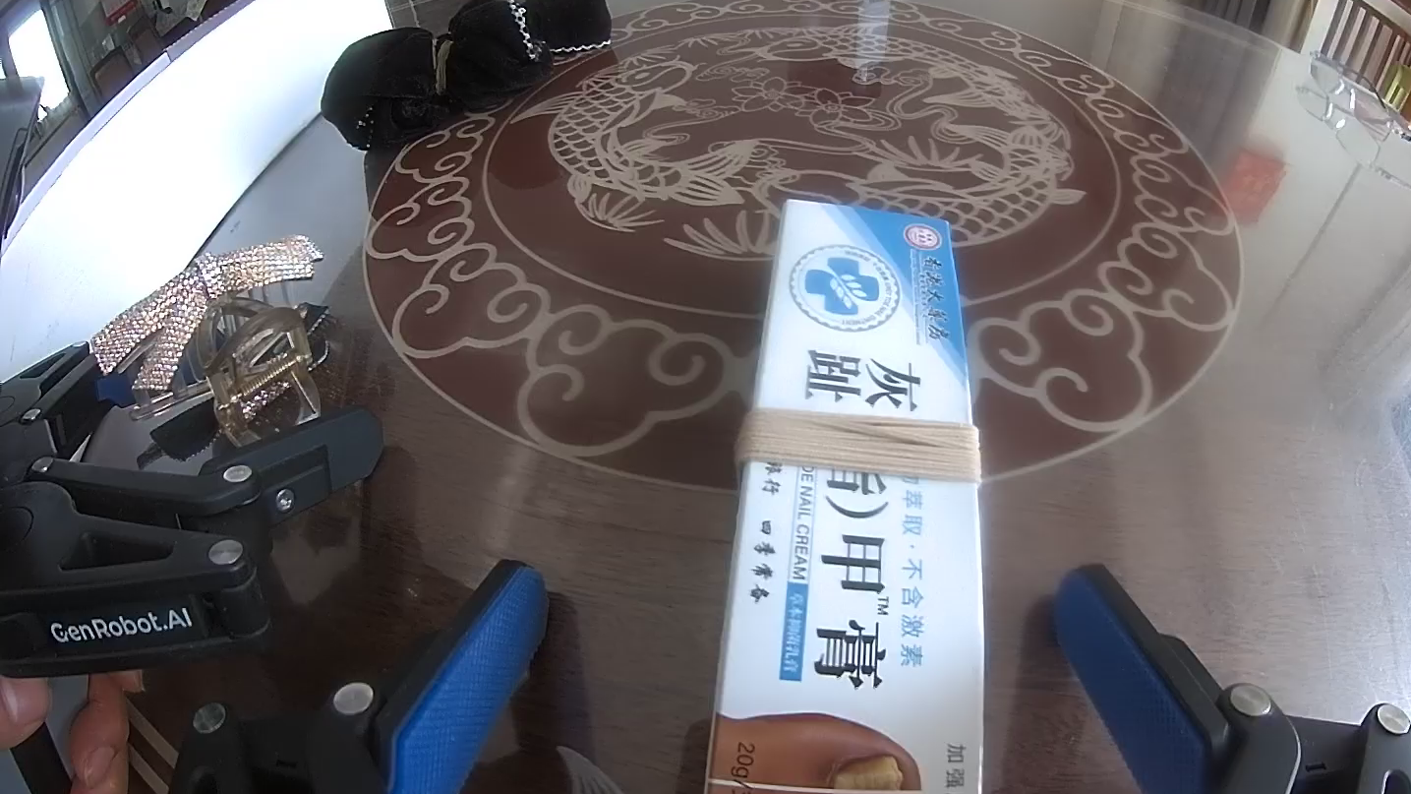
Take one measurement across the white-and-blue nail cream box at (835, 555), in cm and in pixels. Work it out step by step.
Real span ≈ 4.1 cm
Endpoints: (732, 546), (982, 570)
Span in pixels = √((982 - 732)² + (570 - 546)²) = 251 px
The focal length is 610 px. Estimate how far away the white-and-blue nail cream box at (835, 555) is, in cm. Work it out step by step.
Depth = focal length · real span / span in pixels = 610 · 4.1 / 251 = 10.0 cm
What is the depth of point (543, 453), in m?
0.135
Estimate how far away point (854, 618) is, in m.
0.089
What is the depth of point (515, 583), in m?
0.099
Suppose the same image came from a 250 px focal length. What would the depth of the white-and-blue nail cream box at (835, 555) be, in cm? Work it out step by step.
Depth = focal length · real span / span in pixels = 250 · 4.1 / 251 = 4.1 cm
